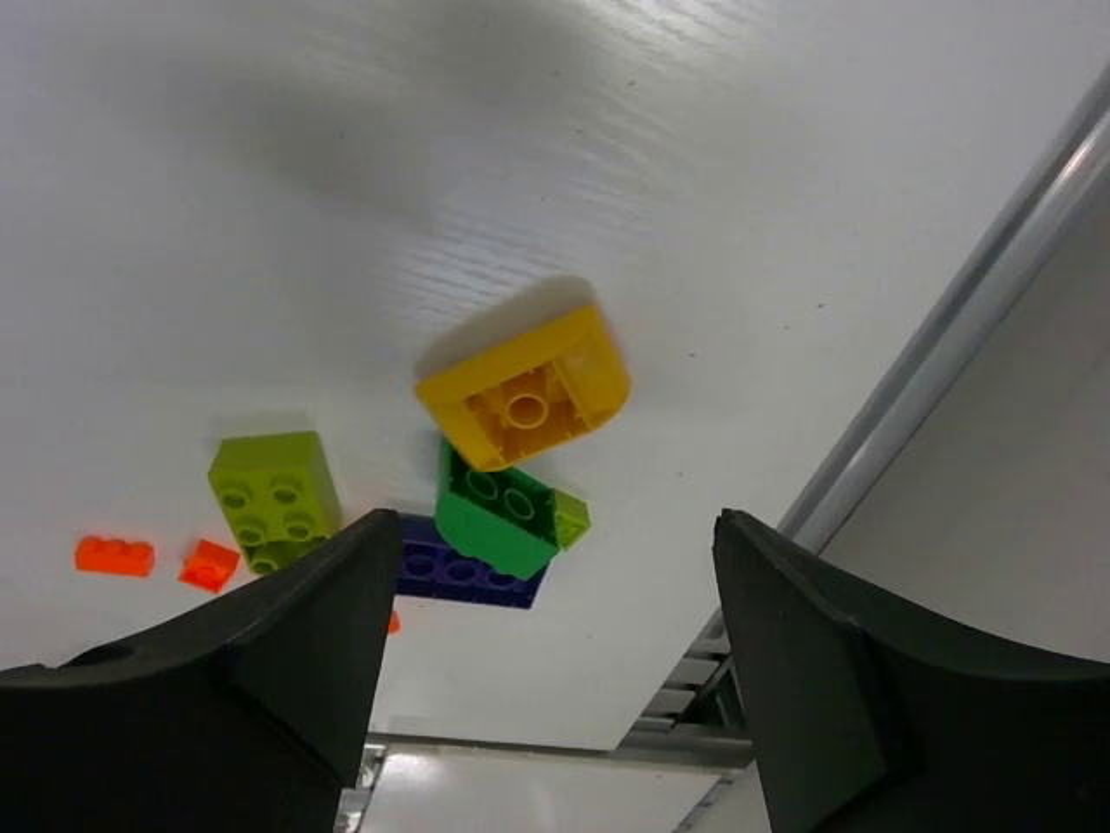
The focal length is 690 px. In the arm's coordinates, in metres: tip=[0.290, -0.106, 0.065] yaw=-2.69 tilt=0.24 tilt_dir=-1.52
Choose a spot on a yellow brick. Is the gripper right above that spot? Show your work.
Yellow brick: pixel (526, 386)
Spot straight below the gripper: (534, 365)
Error right in the image: about -0.002 m
Error up in the image: about -0.007 m
Image right, in the arm's axes = (cos(yaw), sin(yaw)) = (cos(-2.69), sin(-2.69)) = (-0.900, -0.436)
Image up, in the arm's axes = (-sin(yaw), cos(yaw)) = (0.436, -0.900)
Move = error right * image right + error up * image up = -0.002 * (-0.900, -0.436) + (-0.007) * (0.436, -0.900) = (-0.001, 0.007) m
Goal = tip + move = (0.290, -0.106) + (-0.001, 0.007) = (0.289, -0.099) m
Distance to move = sqrt((-0.001)^2 + 0.007^2) = 0.007 m
Lined up (within 0.02 m)? 0.007 < 0.02, so yes
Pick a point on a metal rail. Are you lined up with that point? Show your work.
Metal rail: pixel (972, 311)
Spot straight below the gripper: (534, 365)
Error right in the image: about 0.154 m
Error up in the image: about -0.003 m
Image right, in the arm's axes = (cos(yaw), sin(yaw)) = (cos(-2.69), sin(-2.69)) = (-0.900, -0.436)
Image up, in the arm's axes = (-sin(yaw), cos(yaw)) = (0.436, -0.900)
Move = error right * image right + error up * image up = 0.154 * (-0.900, -0.436) + (-0.003) * (0.436, -0.900) = (-0.140, -0.064) m
Goal = tip + move = (0.290, -0.106) + (-0.140, -0.064) = (0.150, -0.170) m
Distance to move = sqrt((-0.140)^2 + (-0.064)^2) = 0.154 m
Lined up (within 0.02 m)? 0.154 >= 0.02, so no
